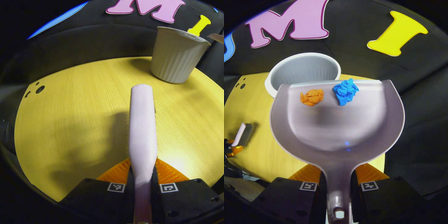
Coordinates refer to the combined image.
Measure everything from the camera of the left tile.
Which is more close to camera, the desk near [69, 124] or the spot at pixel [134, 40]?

desk near [69, 124]

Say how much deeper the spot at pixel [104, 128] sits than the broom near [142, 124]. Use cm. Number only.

10.0

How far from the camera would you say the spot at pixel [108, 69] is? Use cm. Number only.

34.8

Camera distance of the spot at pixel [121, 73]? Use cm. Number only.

32.7

